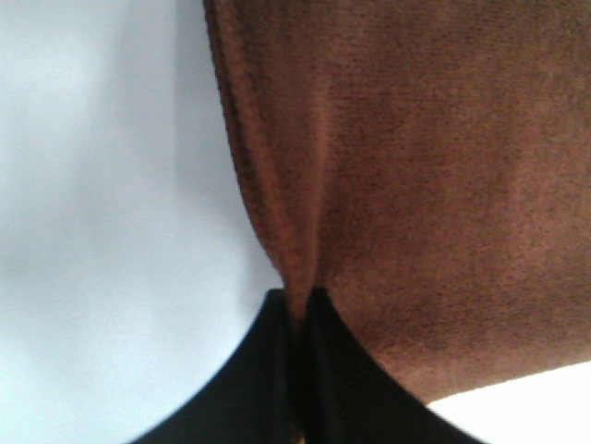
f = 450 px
Query: From where the camera sits, does the cloth at <416, 185> lie nearer than the point at <571, 417>?
Result: yes
Query: How far is the point at <64, 203> from me, looking through this camera? Measure in mm. No need to be exact. Digits only.
Result: 116
Query: Work out how far the point at <64, 203> is from the cloth at <416, 185>. Measure in mm. No need to be exact. Digits only.
Result: 97
